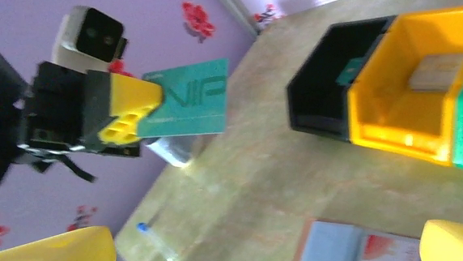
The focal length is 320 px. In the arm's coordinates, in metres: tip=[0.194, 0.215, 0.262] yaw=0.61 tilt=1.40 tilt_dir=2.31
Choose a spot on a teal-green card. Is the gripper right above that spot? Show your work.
Teal-green card: at (193, 109)
Going straight down, the gripper lands: below the image
Offset right in the image ≈ -0.070 m
Offset up in the image ≈ 0.134 m
Image right, in the arm's axes = (cos(yaw), sin(yaw)) = (cos(0.61), sin(0.61)) = (0.820, 0.573)
Image up, in the arm's axes = (-sin(yaw), cos(yaw)) = (-0.573, 0.820)
Move = offset right · image right + offset up · image up = -0.070 · (0.820, 0.573) + 0.134 · (-0.573, 0.820) = (-0.134, 0.070) m
Target = tip + move = (0.194, 0.215) + (-0.134, 0.070) = (0.060, 0.285) m
Distance to move = √((-0.134)² + 0.070²) = 0.151 m
Lined up (within 0.02 m)? 0.151 ≥ 0.02, so no
